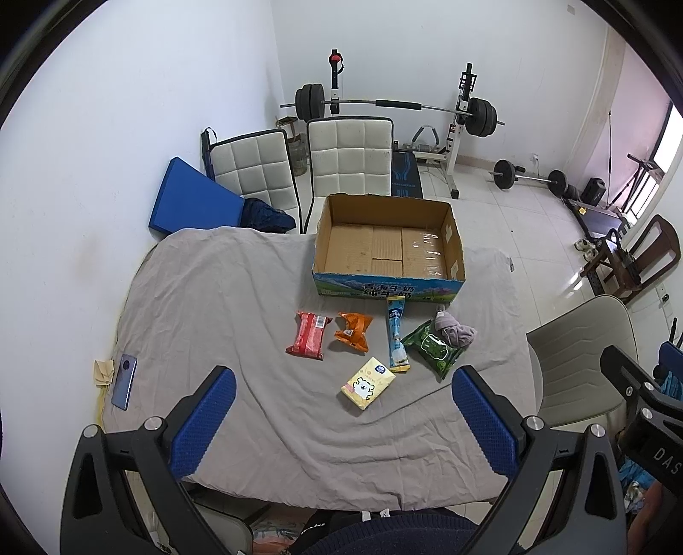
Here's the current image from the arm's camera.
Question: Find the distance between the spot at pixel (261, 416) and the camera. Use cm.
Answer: The spot at pixel (261, 416) sits about 44.4 centimetres away.

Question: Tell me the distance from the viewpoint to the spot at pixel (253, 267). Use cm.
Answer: Maybe 63.6 centimetres.

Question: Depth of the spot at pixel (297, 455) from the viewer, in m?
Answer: Roughly 0.403 metres from the viewpoint.

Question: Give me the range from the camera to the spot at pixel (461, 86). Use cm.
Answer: The depth is 127.1 centimetres.

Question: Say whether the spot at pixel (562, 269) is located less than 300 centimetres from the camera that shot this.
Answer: yep

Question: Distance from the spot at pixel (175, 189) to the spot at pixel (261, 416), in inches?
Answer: It's about 30.3 inches.

